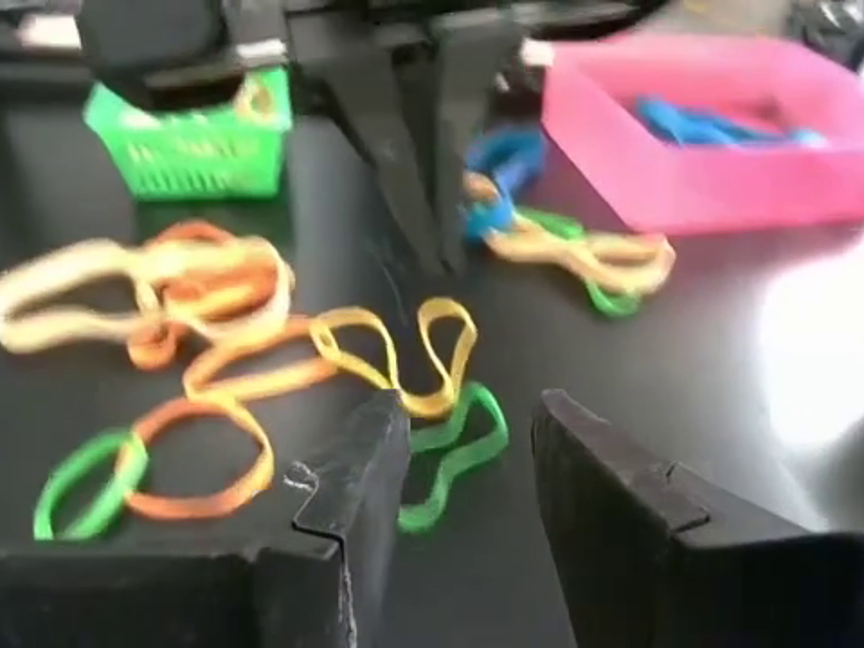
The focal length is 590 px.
**Question:** distance left right from fingers to the magenta basket at (679, 189)?
a) 15.3 centimetres left
b) 15.3 centimetres right
**Answer:** b

**Question:** Gripper needs to face the bright green basket at (198, 153). What's the shift across and up/down?
a) 14.7 centimetres right and 2.5 centimetres up
b) 14.7 centimetres right and 2.5 centimetres down
c) 14.7 centimetres left and 2.5 centimetres down
d) 14.7 centimetres left and 2.5 centimetres up
**Answer:** d

**Question:** how far in front of the tool tip is the magenta basket at (679, 189), along the approach
a) 28.3 centimetres
b) 41.3 centimetres
**Answer:** a

**Question:** The bright green basket at (198, 153): how far in front of the fingers, along the direction the hand points?
a) 27.2 centimetres
b) 7.0 centimetres
c) 3.6 centimetres
d) 13.8 centimetres
**Answer:** a

